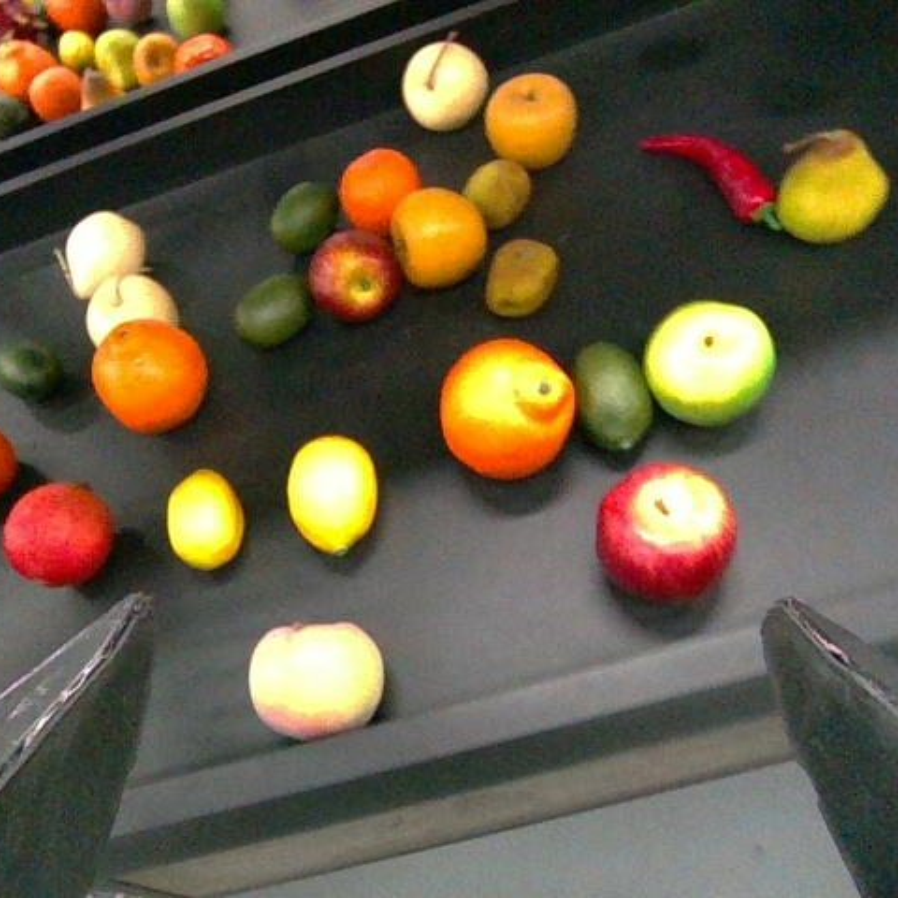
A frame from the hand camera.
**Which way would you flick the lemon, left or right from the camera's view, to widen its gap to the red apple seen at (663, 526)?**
Left.

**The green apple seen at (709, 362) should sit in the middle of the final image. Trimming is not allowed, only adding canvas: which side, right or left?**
Right.

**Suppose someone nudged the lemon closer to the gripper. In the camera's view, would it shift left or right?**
Right.

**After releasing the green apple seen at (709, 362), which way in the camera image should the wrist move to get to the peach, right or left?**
Left.

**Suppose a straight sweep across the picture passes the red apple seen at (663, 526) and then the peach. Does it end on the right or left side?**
Left.

